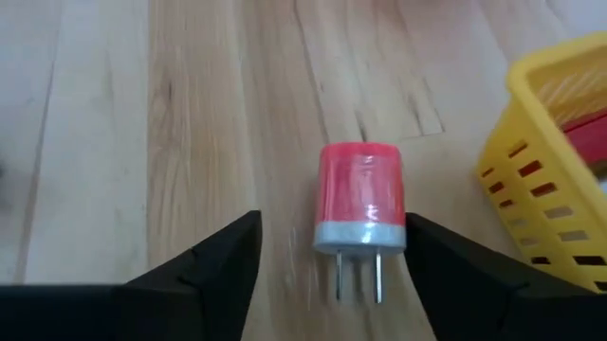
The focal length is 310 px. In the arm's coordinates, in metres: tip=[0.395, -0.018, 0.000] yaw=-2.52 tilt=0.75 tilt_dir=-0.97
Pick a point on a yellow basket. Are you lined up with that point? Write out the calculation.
Yellow basket: pixel (560, 161)
Spot straight below the gripper: (333, 224)
Error right in the image ≈ 0.055 m
Error up in the image ≈ 0.008 m
Image right, in the arm's axes = (cos(yaw), sin(yaw)) = (cos(-2.52), sin(-2.52)) = (-0.813, -0.582)
Image up, in the arm's axes = (-sin(yaw), cos(yaw)) = (0.582, -0.813)
Move = error right × image right + error up × image up = 0.055 × (-0.813, -0.582) + 0.008 × (0.582, -0.813) = (-0.040, -0.039) m
New position = tip + move = (0.395, -0.018) + (-0.040, -0.039) = (0.355, -0.057) m
Distance to move = √((-0.040)² + (-0.039)²) = 0.056 m
Lined up (within 0.02 m)? 0.056 ≥ 0.02, so no
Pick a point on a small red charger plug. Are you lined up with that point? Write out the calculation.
Small red charger plug: pixel (360, 204)
Spot straight below the gripper: (333, 224)
Error right in the image ≈ 0.007 m
Error up in the image ≈ 0.003 m
Image right, in the arm's axes = (cos(yaw), sin(yaw)) = (cos(-2.52), sin(-2.52)) = (-0.813, -0.582)
Image up, in the arm's axes = (-sin(yaw), cos(yaw)) = (0.582, -0.813)
Move = error right × image right + error up × image up = 0.007 × (-0.813, -0.582) + 0.003 × (0.582, -0.813) = (-0.004, -0.007) m
New position = tip + move = (0.395, -0.018) + (-0.004, -0.007) = (0.391, -0.025) m
Distance to move = √((-0.004)² + (-0.007)²) = 0.008 m
Lined up (within 0.02 m)? 0.008 < 0.02, so yes
